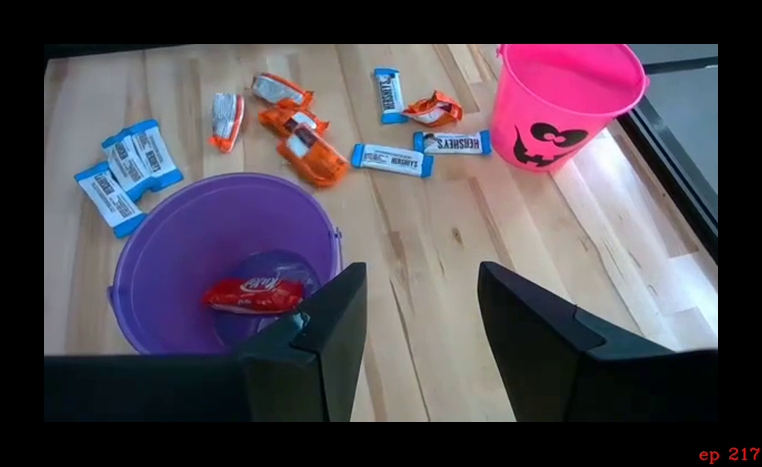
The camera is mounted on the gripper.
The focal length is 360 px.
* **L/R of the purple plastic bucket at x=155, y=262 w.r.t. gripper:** left
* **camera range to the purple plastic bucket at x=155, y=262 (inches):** 10.5
